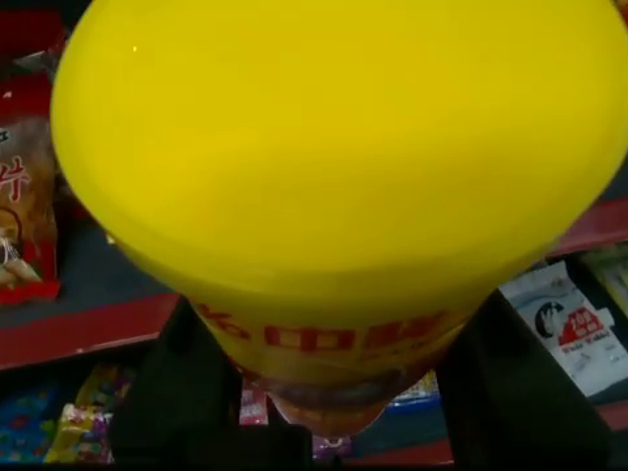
**Question:** Ranking point x=9, y=41 and point x=109, y=323 by distance from the camera, which comes out farther?
(1) point x=9, y=41
(2) point x=109, y=323
**Answer:** (1) point x=9, y=41

**Question:** Figure out whether point x=92, y=292 or point x=109, y=368 is nearer the camera.
(1) point x=109, y=368
(2) point x=92, y=292
**Answer:** (2) point x=92, y=292

**Question:** How far does point x=435, y=444 lie from the point of view of this shot?
(1) 3.8 in
(2) 7.1 in
(3) 25.1 in
(4) 13.4 in
**Answer:** (3) 25.1 in

**Question:** What distance is there between point x=109, y=368 and point x=60, y=229?
(1) 16.3 in
(2) 4.1 in
(3) 10.3 in
(4) 6.5 in
**Answer:** (1) 16.3 in

**Question:** i need the depth for point x=32, y=76
(1) 19.2 in
(2) 12.4 in
(3) 29.9 in
**Answer:** (1) 19.2 in

**Question:** Tell me the distance from the camera to point x=60, y=229.
(1) 19.0 in
(2) 40.7 in
**Answer:** (1) 19.0 in

**Question:** Estimate the distance that separates point x=435, y=444 and point x=9, y=41.
(1) 149.3 in
(2) 68.2 in
(3) 14.2 in
(4) 31.1 in
**Answer:** (4) 31.1 in

